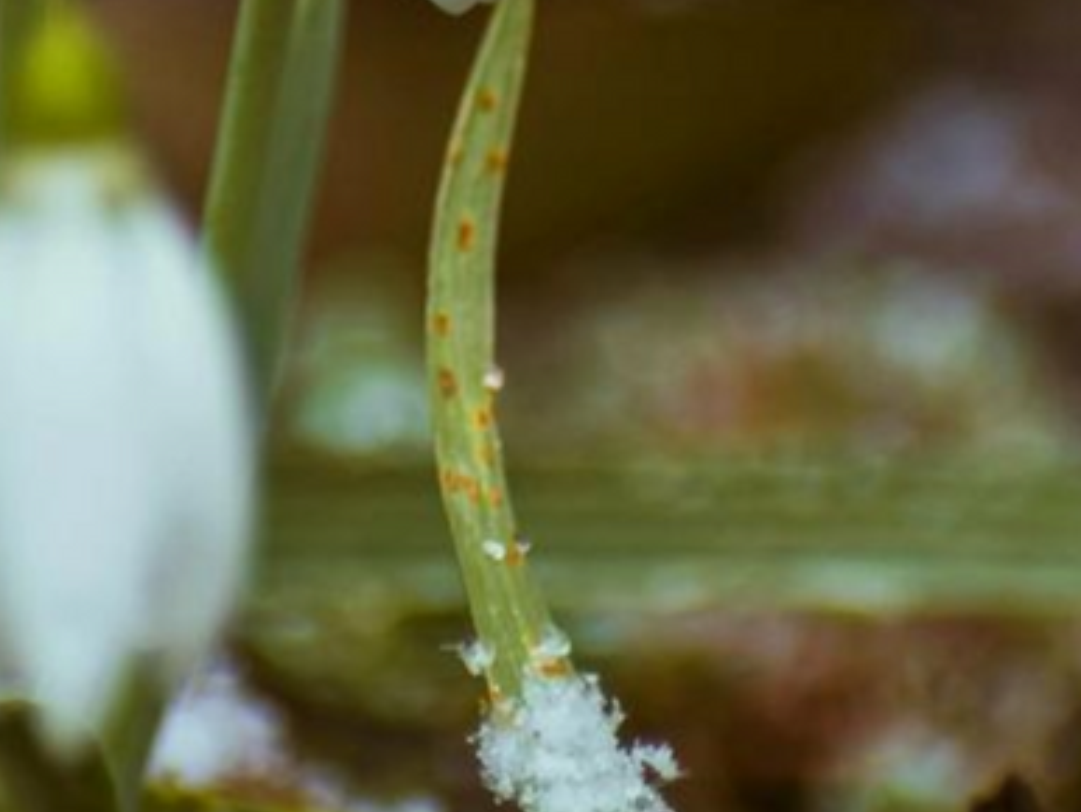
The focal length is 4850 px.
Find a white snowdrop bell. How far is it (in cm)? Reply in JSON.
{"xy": [79, 438], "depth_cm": 16.0}
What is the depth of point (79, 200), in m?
0.162
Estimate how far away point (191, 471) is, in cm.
16.2
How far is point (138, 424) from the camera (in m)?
0.161
